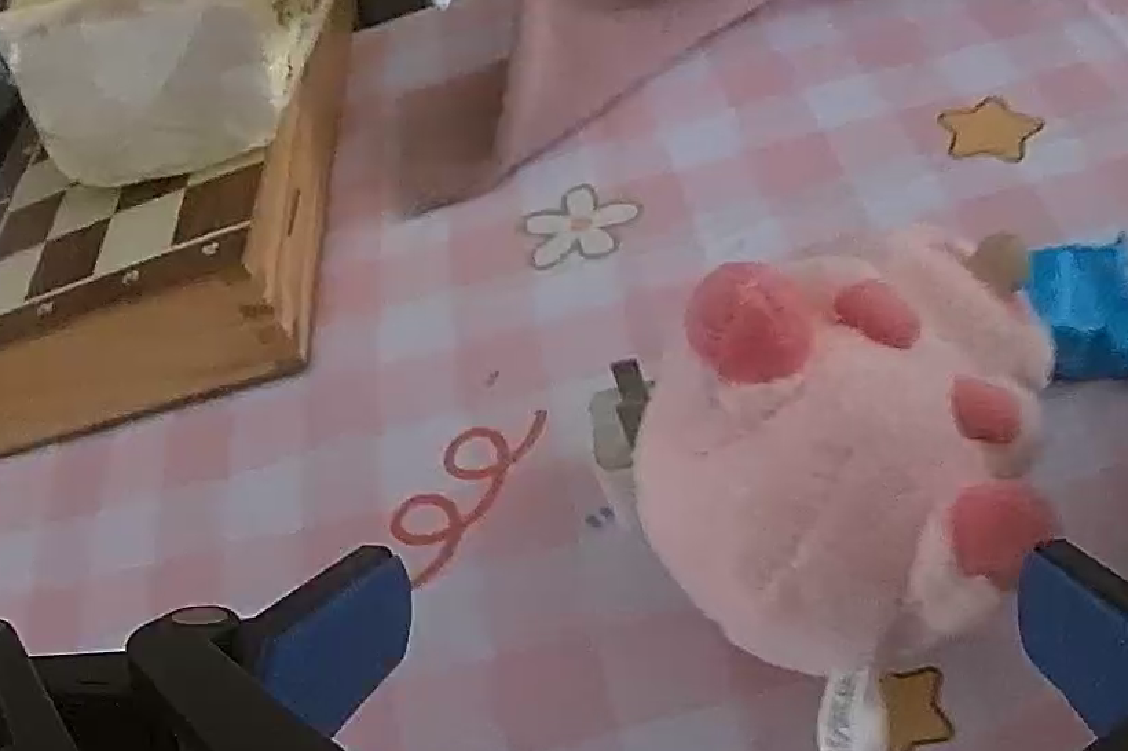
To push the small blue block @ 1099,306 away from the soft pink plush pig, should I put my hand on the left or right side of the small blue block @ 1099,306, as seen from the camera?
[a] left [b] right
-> a
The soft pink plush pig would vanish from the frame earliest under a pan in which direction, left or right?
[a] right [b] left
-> b
